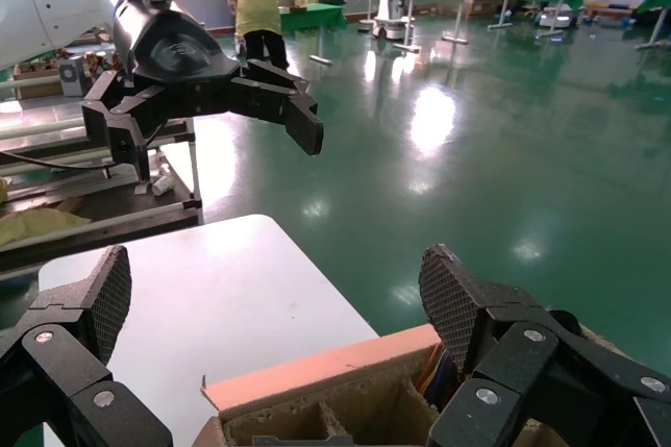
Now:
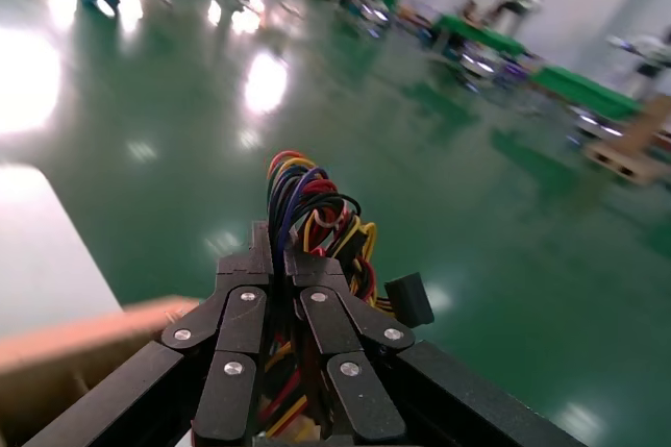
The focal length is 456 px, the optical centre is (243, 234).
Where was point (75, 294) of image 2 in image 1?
[328, 324]
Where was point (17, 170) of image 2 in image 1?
[246, 218]
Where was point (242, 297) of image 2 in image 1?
on the gripper
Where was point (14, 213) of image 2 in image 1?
[253, 254]
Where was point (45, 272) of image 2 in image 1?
[294, 305]
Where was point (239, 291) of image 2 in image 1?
on the gripper
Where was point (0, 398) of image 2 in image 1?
[336, 402]
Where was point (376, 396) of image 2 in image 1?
on the gripper
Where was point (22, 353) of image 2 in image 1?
[346, 359]
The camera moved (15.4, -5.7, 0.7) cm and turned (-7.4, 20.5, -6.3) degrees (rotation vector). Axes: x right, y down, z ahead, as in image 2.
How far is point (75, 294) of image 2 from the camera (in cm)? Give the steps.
Same point in image 1: (328, 324)
Lens distortion: small
Without the rotation = (328, 324) rotated by (7.4, -20.5, 6.3) degrees = (156, 263)
Shift in x = 156 - 75 = 81 px
Pixels from centre = 156 - 243 = -87 px
Depth = (focal length * move right - pixels from centre * move ahead) / shift = (456 * 15.4 - (-87) * 0.7) / 81 = (7022.4 - (-60.9)) / 81 = 7083.3 / 81 = 87.4 cm
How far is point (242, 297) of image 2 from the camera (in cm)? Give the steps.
Same point in image 1: it moves with the camera, so can't triangulate
Estimated depth ~ 11.7 cm
